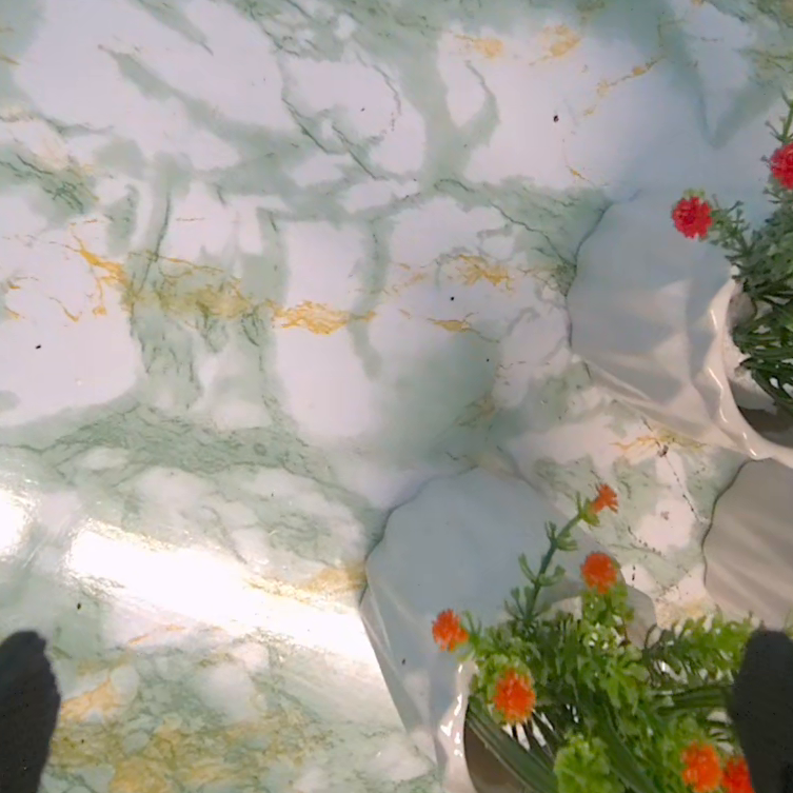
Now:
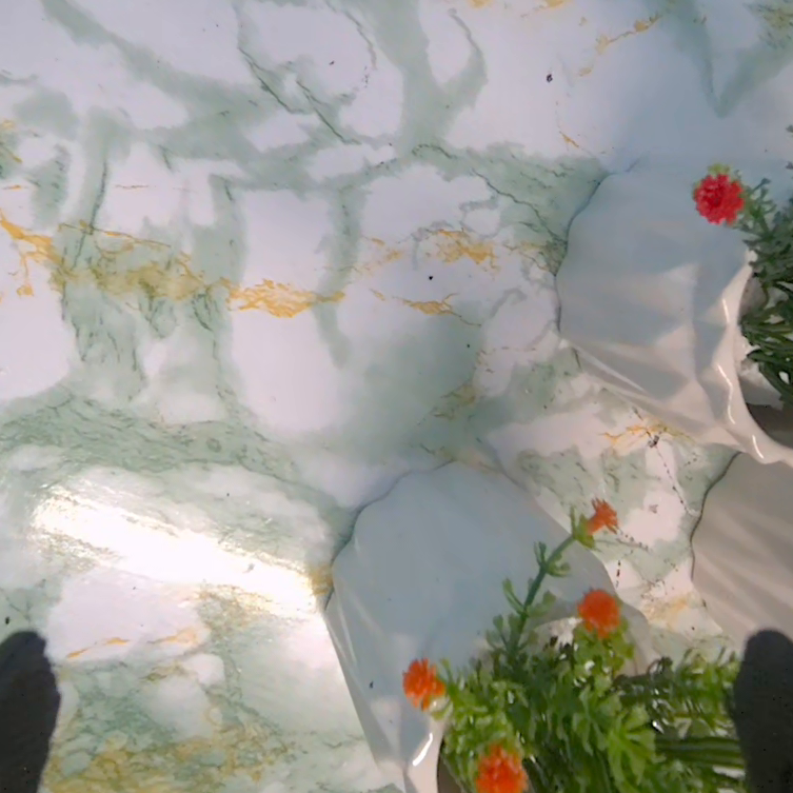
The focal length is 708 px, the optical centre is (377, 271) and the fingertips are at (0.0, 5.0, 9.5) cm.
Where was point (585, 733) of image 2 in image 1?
[588, 674]
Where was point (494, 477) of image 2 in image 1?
[513, 482]
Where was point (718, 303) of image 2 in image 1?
[707, 313]
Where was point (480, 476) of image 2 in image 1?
[501, 481]
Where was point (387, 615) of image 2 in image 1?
[417, 600]
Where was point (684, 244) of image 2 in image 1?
[677, 263]
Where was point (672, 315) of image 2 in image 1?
[668, 325]
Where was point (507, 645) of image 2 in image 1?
[523, 614]
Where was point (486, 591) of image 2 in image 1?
[505, 574]
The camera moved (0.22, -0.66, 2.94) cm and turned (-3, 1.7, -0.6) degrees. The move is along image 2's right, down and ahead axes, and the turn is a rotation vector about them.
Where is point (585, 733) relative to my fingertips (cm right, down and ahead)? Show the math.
Match in image 1: (588, 674)
Lens distortion: small
Corrected for the turn = (588, 674) rotated by (3, -1.7, 0.6) degrees = (556, 625)
Disparity in y = 625 - 733 = -108 px
Pixels from centre = 625 - 271 = 354 px
Depth = (focal length * move down - pixels from centre * move ahead) / disparity = (708 * (-0.66) - 354 * 2.94) / (-108) = (-467.28 - 1040.76) / (-108) = -1508.04 / (-108) = 14.0 cm
Right of the camera: about 4.1 cm
Down from the camera: about 8.6 cm
From the fingertips = (right, down, depth) - fingertips = (4.1, 8.6, 14.0) - (0.0, 5.0, 9.5) = (4.1, 3.6, 4.5) cm
Between the fingers? no
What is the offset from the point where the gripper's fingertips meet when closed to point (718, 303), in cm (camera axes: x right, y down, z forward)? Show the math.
Match in image 1: (707, 313)
Lens distortion: small
Corrected for the turn = (707, 313) rotated by (3, -1.7, 0.6) degrees = (681, 279)
Disparity in x = 681 - 718 = -37 px
Pixels from centre = 681 - 377 = 304 px
Depth = (focal length * move right - pixels from centre * move ahead) / disparity = (708 * 0.22 - 304 * 2.94) / (-37) = (155.76 - 893.76) / (-37) = -738 / (-37) = 19.9 cm
Right of the camera = (x - centre x) * depth / focal length = (718 - 377) * 19.9 / 708 = 9.6 cm
Down from the camera = (y - centre y) * depth / focal length = (303 - 271) * 19.9 / 708 = 0.9 cm
From the fingertips = (right, down, depth) - fingertips = (9.6, 0.9, 19.9) - (0.0, 5.0, 9.5) = (9.6, -4.1, 10.4) cm
Between the fingers? no
